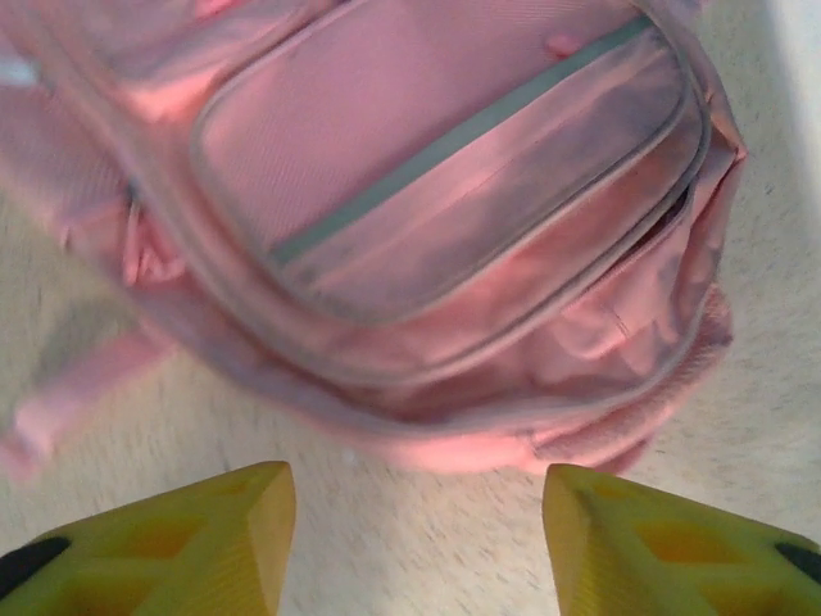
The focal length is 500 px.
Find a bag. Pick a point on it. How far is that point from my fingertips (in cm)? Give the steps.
Where the fingertips would meet: pixel (417, 490), depth: about 9.3 cm
Bag: pixel (431, 221), depth: about 21.0 cm
Ahead = object depth - fingertip depth = 21.0 - 9.3 = 11.7 cm
Right of the fingertips: about 0.8 cm
Down from the fingertips: about -7.0 cm
Total distance = sqrt(ahead^2 + right^2 + down^2) = sqrt(11.7^2 + 0.8^2 + (-7.0)^2) = 13.7 cm
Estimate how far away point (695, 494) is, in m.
0.289
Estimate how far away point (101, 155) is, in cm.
23.6
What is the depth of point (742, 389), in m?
0.309
